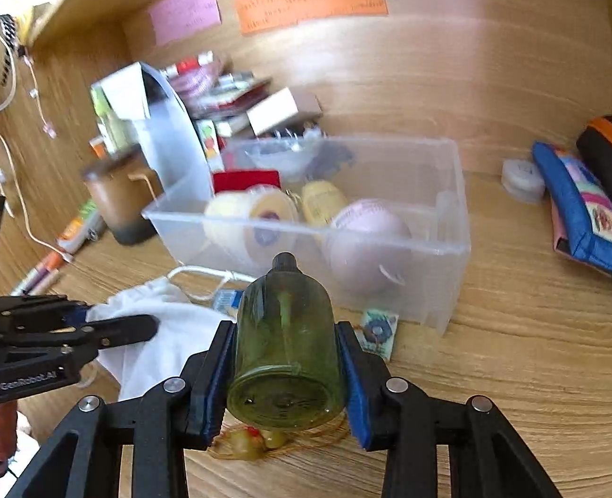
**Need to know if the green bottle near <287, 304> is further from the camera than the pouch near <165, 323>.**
Nope.

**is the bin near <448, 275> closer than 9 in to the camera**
Yep.

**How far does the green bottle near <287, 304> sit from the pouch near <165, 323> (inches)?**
4.3 in.

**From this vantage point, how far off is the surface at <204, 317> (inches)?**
7.1 in.

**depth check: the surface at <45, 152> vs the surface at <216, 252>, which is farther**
The surface at <45, 152>.

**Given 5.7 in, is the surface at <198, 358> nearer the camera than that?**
Yep.

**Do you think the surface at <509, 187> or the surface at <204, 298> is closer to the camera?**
The surface at <204, 298>.

